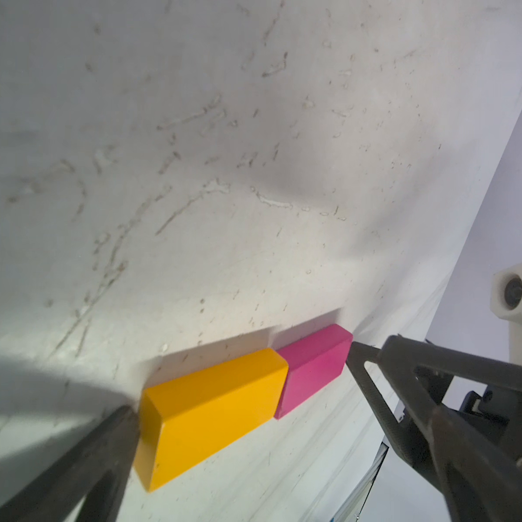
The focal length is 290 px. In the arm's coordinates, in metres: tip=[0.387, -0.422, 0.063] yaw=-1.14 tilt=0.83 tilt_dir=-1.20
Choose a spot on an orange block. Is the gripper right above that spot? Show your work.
Orange block: at (202, 410)
Spot straight below the gripper: (231, 371)
Offset right in the image ≈ -0.016 m
Offset up in the image ≈ -0.001 m
Image right, in the arm's axes = (cos(yaw), sin(yaw)) = (cos(-1.14), sin(-1.14)) = (0.418, -0.909)
Image up, in the arm's axes = (-sin(yaw), cos(yaw)) = (0.909, 0.418)
Move = offset right × image right + offset up × image up = -0.016 × (0.418, -0.909) + (-0.001) × (0.909, 0.418) = (-0.008, 0.014) m
Target = tip + move = (0.387, -0.422) + (-0.008, 0.014) = (0.379, -0.408) m
Length of the move = √((-0.008)² + 0.014²) = 0.016 m
Lined up (within 0.02 m)? 0.016 < 0.02, so yes
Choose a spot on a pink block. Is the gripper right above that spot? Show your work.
Pink block: at (315, 356)
Spot straight below the gripper: (231, 371)
Offset right in the image ≈ 0.047 m
Offset up in the image ≈ -0.026 m (measured parallel to the ground, though from here the point appears above the landing spot)
Image right, in the arm's axes = (cos(yaw), sin(yaw)) = (cos(-1.14), sin(-1.14)) = (0.418, -0.909)
Image up, in the arm's axes = (-sin(yaw), cos(yaw)) = (0.909, 0.418)
Move = offset right × image right + offset up × image up = 0.047 × (0.418, -0.909) + (-0.026) × (0.909, 0.418) = (-0.004, -0.054) m
Target = tip + move = (0.387, -0.422) + (-0.004, -0.054) = (0.383, -0.476) m
Length of the move = √((-0.004)² + (-0.054)²) = 0.054 m
Lined up (within 0.02 m)? 0.054 ≥ 0.02, so no
